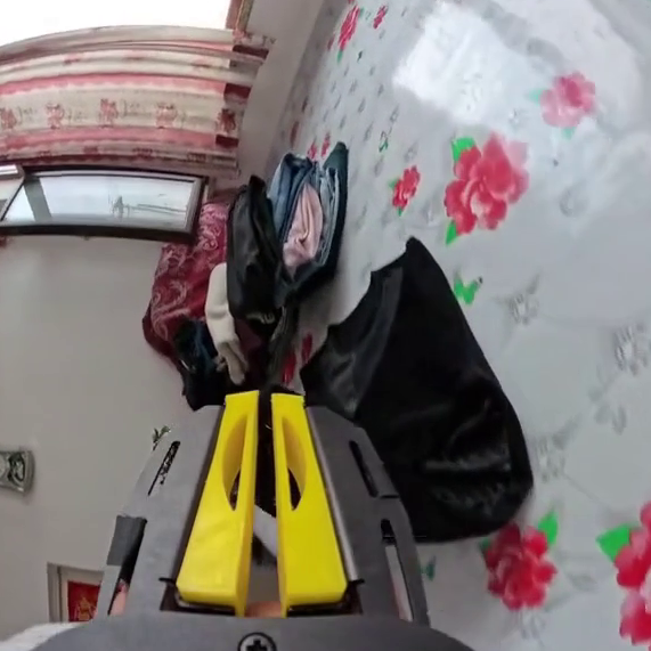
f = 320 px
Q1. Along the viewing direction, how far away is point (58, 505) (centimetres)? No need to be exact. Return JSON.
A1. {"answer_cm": 123}

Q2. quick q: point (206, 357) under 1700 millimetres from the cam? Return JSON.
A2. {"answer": true}

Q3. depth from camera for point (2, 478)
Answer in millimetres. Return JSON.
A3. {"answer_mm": 1106}

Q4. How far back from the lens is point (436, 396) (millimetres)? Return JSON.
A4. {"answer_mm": 362}

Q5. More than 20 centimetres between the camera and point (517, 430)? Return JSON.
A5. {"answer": true}

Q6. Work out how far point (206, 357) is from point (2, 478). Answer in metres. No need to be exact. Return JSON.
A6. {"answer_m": 1.71}

